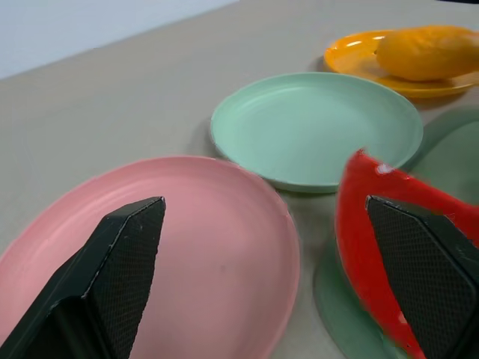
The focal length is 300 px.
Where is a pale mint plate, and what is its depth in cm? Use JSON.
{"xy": [292, 127], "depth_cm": 30.3}
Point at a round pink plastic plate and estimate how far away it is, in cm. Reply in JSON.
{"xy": [225, 284], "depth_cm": 18.5}
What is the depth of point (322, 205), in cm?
22.6
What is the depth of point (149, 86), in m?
0.423
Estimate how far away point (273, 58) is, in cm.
45.0
